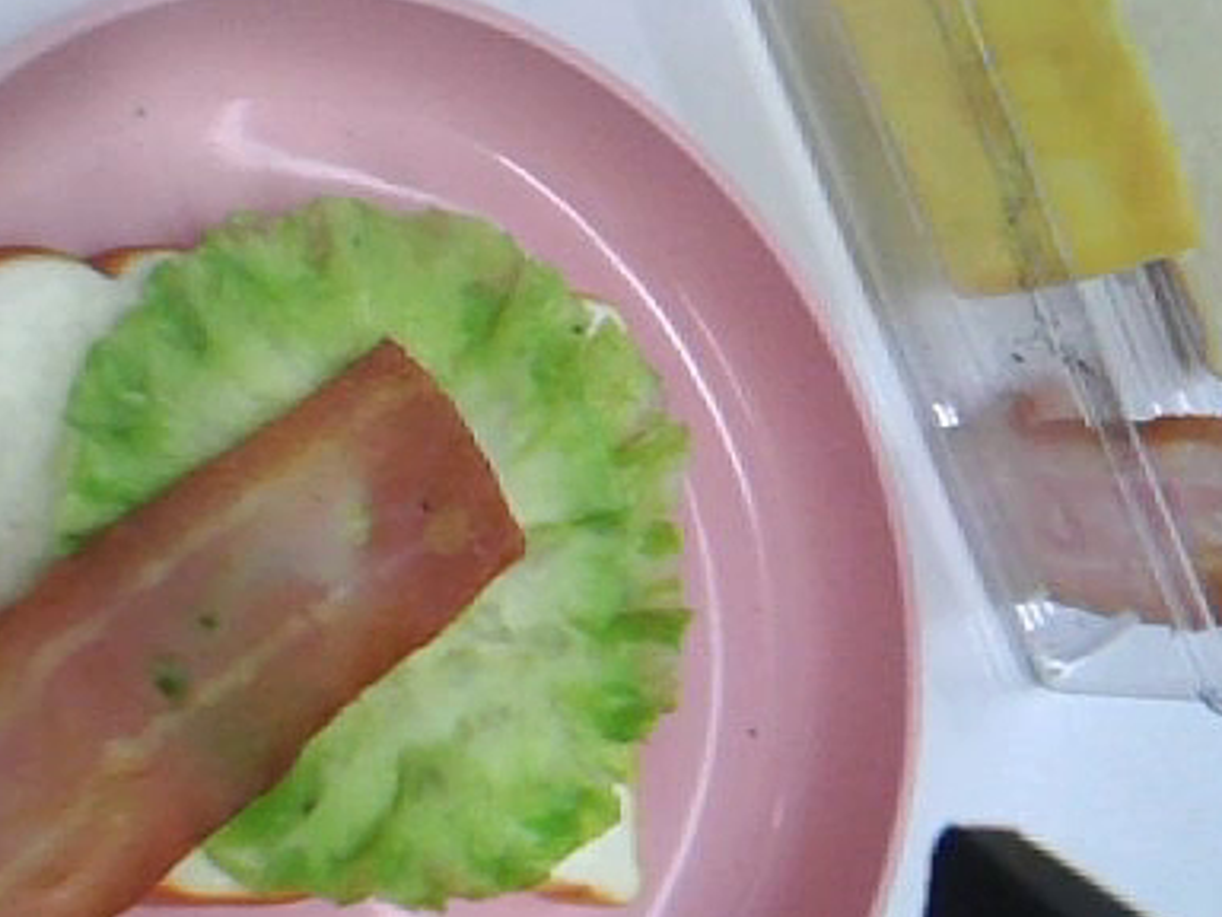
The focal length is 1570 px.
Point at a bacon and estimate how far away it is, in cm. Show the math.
Pixel: (52, 762)
Edge pixels: (42, 583), (240, 807)
Apparent span = √((240 - 42)² + (807 - 583)²) = 299 px
True span ≈ 4.2 cm
Distance = focal length · true span / apparent span = 1570 · 4.2 / 299 = 22.1 cm
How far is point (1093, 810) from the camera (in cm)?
36.9
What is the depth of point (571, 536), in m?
0.271
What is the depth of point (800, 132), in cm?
35.1
